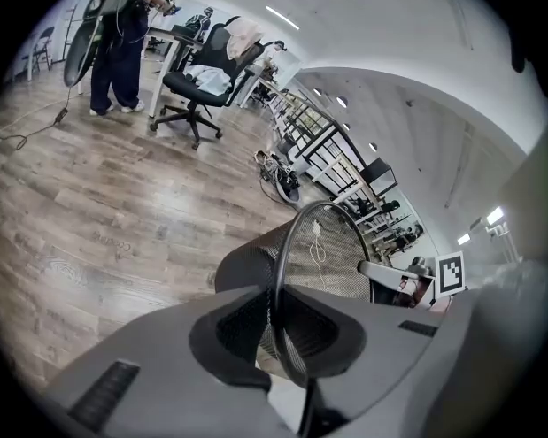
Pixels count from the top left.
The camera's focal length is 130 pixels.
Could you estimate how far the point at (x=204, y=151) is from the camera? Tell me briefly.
The point at (x=204, y=151) is at a depth of 1048 mm.

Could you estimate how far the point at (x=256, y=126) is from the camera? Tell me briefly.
The point at (x=256, y=126) is at a depth of 2247 mm.

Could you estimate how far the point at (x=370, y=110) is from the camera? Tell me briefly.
The point at (x=370, y=110) is at a depth of 3844 mm.

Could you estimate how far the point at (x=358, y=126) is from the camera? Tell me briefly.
The point at (x=358, y=126) is at a depth of 5189 mm.

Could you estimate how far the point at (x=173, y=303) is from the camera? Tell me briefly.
The point at (x=173, y=303) is at a depth of 451 mm.

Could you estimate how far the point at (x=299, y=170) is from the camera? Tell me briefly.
The point at (x=299, y=170) is at a depth of 2133 mm.

